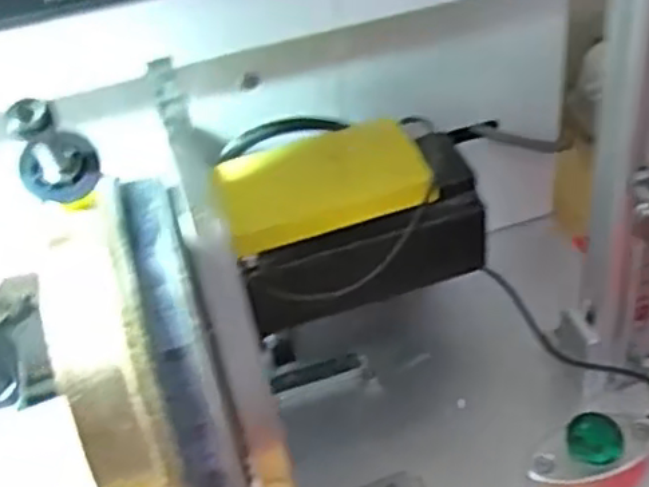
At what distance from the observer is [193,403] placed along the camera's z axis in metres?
0.22

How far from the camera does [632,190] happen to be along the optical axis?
1.026 ft

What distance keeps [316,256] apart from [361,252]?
0.067 feet

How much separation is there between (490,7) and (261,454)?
0.27m

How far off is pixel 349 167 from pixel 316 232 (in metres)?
0.03

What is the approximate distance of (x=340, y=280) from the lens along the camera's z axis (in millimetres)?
363

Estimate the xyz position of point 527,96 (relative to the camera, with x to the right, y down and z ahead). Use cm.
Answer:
(10.7, -7.7, 43.5)

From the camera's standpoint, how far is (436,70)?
1.391 feet

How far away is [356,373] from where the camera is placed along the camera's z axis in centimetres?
41.7

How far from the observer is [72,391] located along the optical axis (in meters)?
0.23

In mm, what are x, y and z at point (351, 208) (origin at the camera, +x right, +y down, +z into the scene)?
(12, -15, 361)

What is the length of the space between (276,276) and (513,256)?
17.9cm

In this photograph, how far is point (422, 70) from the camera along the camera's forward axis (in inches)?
16.62

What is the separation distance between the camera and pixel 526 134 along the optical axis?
439mm

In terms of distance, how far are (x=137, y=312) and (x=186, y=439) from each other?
3.5 centimetres

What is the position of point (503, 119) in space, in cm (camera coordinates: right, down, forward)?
(9.5, -6.5, 43.7)

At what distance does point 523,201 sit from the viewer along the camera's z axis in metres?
0.52
